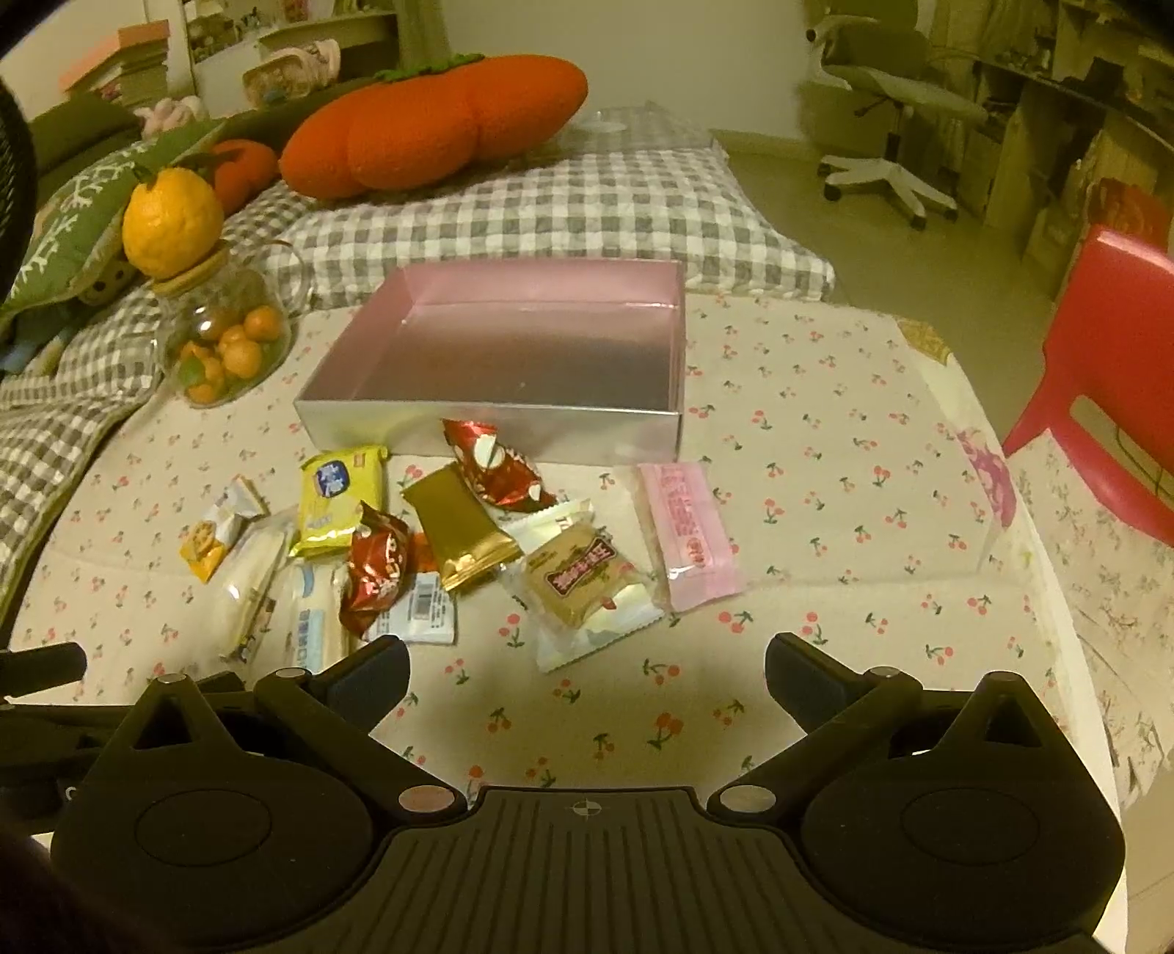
Q: The gold bar at pixel (461, 531) is the target. Which way does the pink packet at pixel (686, 531) have to move in the image to reach it, right or left?
A: left
Q: Please say whether the pink packet at pixel (686, 531) is narrow enough for gripper fingers that open to 6.6 cm. Answer yes or no.
A: yes
Q: What horizontal direction, left or right, takes the pink packet at pixel (686, 531) to the red candy pack at pixel (495, 461) in this picture?
A: left
